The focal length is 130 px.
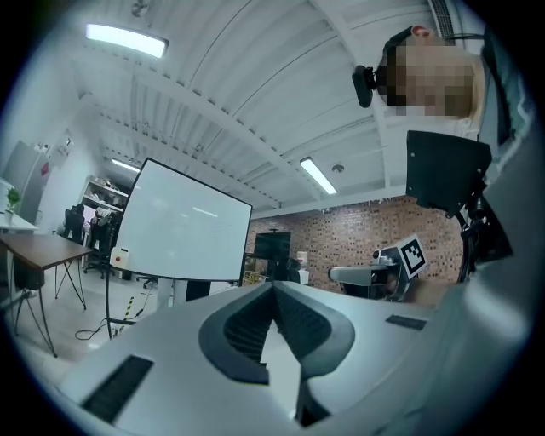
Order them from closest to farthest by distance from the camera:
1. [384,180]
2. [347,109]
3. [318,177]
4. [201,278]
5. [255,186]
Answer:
[201,278]
[347,109]
[318,177]
[384,180]
[255,186]

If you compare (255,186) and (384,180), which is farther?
(255,186)

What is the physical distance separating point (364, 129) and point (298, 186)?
2.673m

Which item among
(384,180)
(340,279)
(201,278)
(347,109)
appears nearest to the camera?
(340,279)

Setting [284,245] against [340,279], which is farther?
[284,245]

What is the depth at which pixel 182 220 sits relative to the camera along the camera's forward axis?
1.204m

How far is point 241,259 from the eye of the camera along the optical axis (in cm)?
172.2

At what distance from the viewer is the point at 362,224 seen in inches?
125.60

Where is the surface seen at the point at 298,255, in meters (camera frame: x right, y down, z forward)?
(0.735, 1.270, 3.824)

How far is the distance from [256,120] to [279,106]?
0.515 meters

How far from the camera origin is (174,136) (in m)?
2.387

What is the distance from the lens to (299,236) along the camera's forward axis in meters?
4.458

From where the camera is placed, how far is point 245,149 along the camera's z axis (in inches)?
111.38

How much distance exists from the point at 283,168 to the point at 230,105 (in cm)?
176.2

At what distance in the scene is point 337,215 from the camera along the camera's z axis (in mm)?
3754

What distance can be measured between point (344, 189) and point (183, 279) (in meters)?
4.499

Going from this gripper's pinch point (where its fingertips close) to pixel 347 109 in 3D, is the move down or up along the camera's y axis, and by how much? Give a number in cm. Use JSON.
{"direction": "up", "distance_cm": 179.1}

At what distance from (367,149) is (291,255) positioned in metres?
3.856

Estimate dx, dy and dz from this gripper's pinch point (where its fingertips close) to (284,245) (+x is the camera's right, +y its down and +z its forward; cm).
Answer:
(29.2, 85.8, 360.8)

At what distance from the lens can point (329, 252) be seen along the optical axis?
11.823ft

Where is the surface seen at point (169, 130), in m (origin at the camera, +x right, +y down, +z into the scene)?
(-2.494, -1.993, 2.185)

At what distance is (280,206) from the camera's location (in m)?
5.594

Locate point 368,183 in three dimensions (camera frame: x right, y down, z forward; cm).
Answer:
(287.1, -96.6, 337.2)

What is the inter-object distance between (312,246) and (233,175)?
345.9 cm

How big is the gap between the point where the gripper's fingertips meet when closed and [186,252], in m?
1.484

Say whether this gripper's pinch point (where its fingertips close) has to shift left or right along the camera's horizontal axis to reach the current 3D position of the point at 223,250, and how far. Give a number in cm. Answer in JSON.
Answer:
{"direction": "left", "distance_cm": 65.8}

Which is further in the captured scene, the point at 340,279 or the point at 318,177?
the point at 318,177
